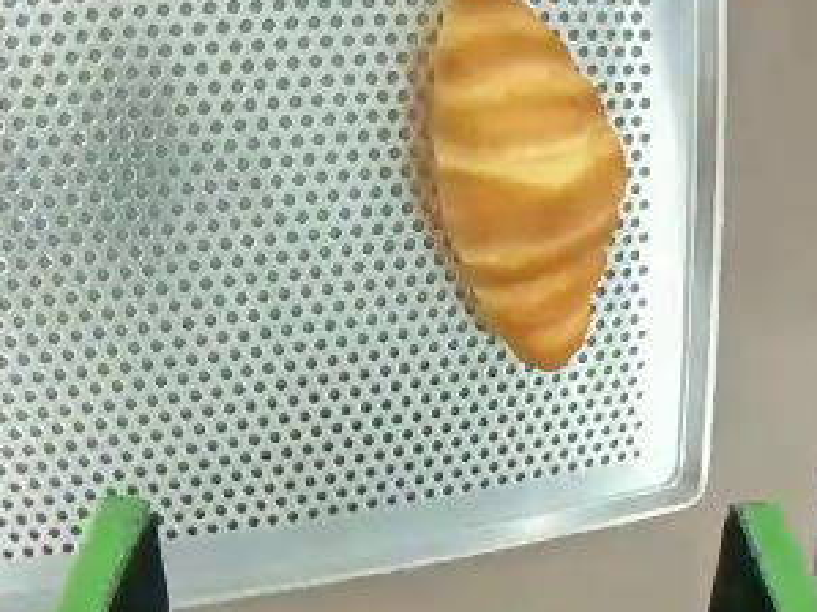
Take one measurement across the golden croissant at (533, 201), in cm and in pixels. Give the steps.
Physical size ≈ 12.8 cm
Edge pixels: (442, 3), (590, 323)
Size in the image = √((590 − 442)² + (323 − 3)²) = 353 px
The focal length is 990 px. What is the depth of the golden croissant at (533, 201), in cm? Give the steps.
Distance from the camera = focal length × physical size ÷ size in the image = 990 × 12.8 ÷ 353 = 35.9 cm
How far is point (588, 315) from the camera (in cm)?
36.6
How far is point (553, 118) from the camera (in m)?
0.329
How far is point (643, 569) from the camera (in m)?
0.441
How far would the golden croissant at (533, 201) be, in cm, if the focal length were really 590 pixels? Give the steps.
Distance from the camera = focal length × physical size ÷ size in the image = 590 × 12.8 ÷ 353 = 21.4 cm
